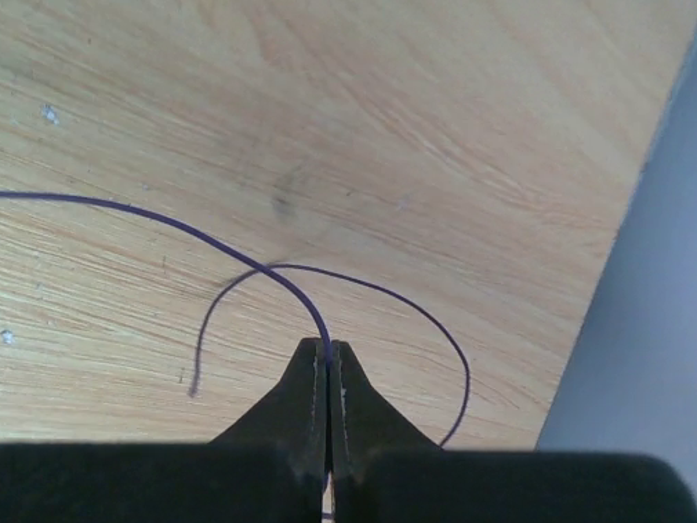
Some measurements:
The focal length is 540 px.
The depth of the spot at pixel (x=235, y=304) is 255 mm.
The spot at pixel (x=18, y=311) lies at a distance from the spot at pixel (x=447, y=283) of about 231 mm.
The z-distance from the camera to the spot at pixel (x=377, y=304) is 307 mm.
